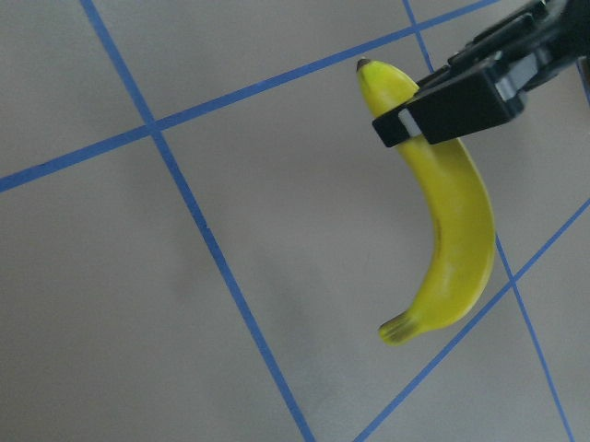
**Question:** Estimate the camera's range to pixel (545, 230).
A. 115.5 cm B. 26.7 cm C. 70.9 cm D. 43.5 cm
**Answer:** C

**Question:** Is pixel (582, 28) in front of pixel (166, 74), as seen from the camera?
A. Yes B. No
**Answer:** A

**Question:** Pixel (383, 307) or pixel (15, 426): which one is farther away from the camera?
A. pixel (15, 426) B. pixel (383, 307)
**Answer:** B

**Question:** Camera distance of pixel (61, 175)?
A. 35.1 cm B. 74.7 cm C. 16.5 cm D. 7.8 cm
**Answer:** A

